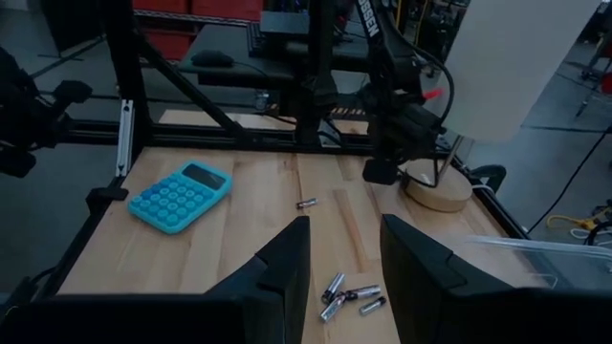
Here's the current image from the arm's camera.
The silver battery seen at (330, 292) is fixed in place; which horizontal direction should the blue calculator be shifted to reach it? right
Vertically in the frame, which direction is the blue calculator from the silver battery: down or up? up
